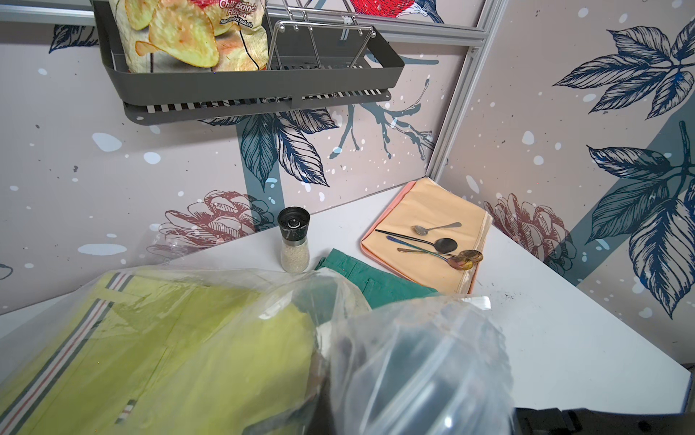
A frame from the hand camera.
Looking at point (78,223) and point (420,109), the camera sits closer to point (78,223).
Of the grinder at (294,241) and the peach cloth at (433,203), the one in front from the camera's view is the grinder.
The distance between the lens and point (243,57) is 13 in.
